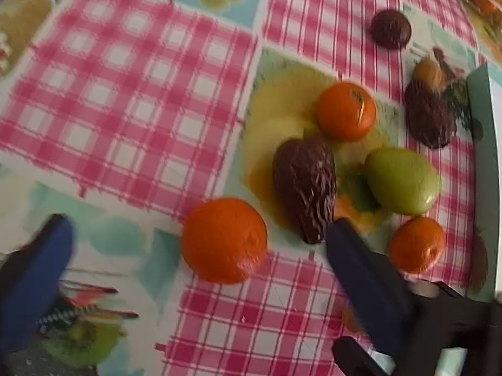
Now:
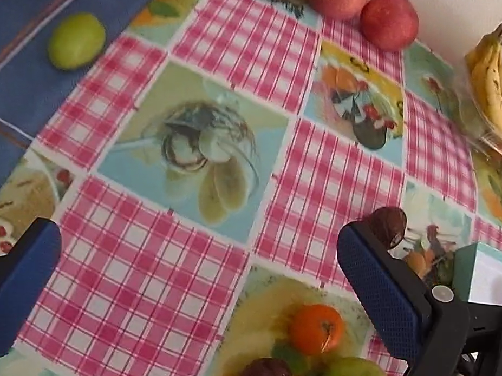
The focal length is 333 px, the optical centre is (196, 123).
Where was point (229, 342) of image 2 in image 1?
[252, 129]
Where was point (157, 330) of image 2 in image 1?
[168, 115]
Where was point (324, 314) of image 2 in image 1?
[351, 86]
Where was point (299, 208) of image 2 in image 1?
[301, 6]
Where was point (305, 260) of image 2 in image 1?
[316, 49]
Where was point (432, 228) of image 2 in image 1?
[437, 50]
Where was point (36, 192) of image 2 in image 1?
[32, 1]
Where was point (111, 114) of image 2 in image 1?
out of view
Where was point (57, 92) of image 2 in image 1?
out of view
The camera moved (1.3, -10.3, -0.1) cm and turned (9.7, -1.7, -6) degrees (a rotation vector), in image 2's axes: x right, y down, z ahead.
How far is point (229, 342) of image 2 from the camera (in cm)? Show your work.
In image 1: (252, 129)
Lens distortion: too large to triangulate
Depth ~ 17.8 cm
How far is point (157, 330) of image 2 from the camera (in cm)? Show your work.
In image 1: (168, 115)
Lens distortion: too large to triangulate
Depth ~ 17.4 cm
